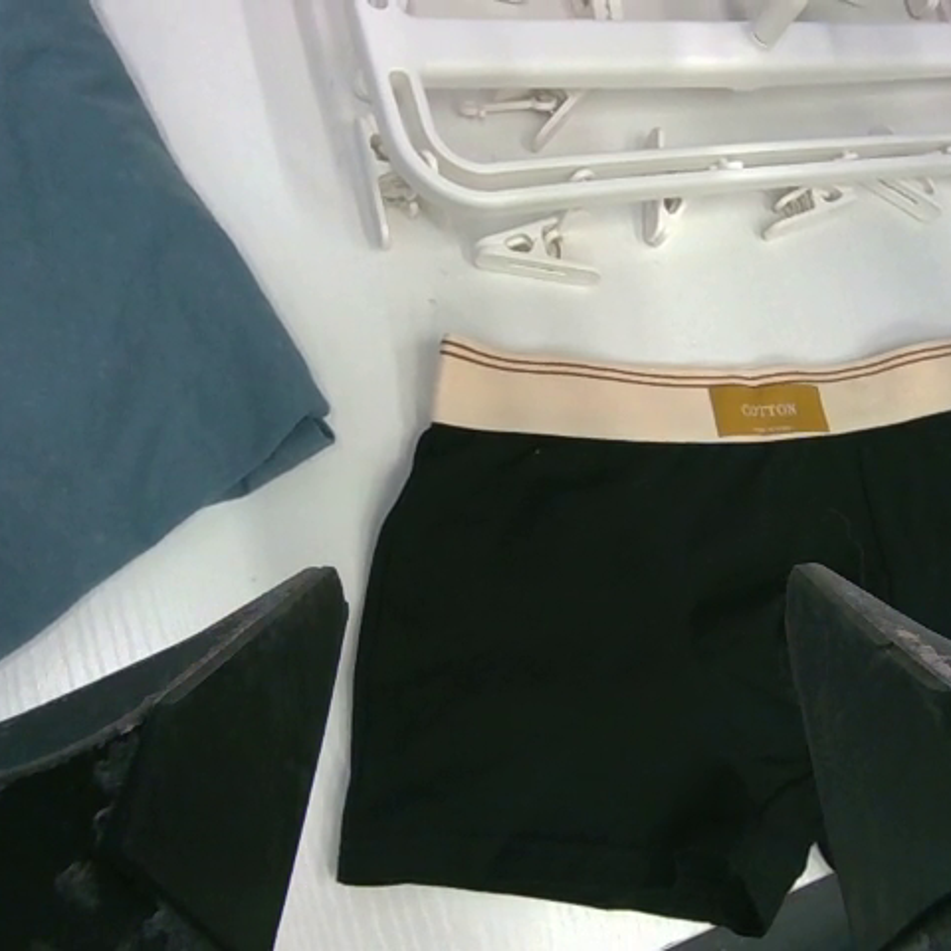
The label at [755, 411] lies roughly 246 millimeters from the fingertips.
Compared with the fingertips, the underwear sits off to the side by 5 millimeters to the right.
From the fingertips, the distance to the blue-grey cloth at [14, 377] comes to 214 millimeters.
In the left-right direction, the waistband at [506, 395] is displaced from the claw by 24 millimeters to the left.
